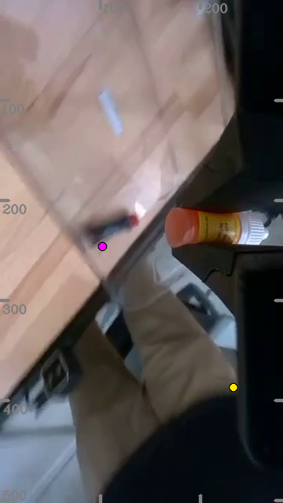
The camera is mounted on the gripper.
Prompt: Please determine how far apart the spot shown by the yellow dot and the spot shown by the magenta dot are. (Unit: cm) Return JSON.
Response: {"estimate_cm": 40.5}

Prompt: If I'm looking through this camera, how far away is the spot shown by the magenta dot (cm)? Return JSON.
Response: {"estimate_cm": 31.3}

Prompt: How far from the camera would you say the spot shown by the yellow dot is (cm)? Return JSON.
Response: {"estimate_cm": 50.3}

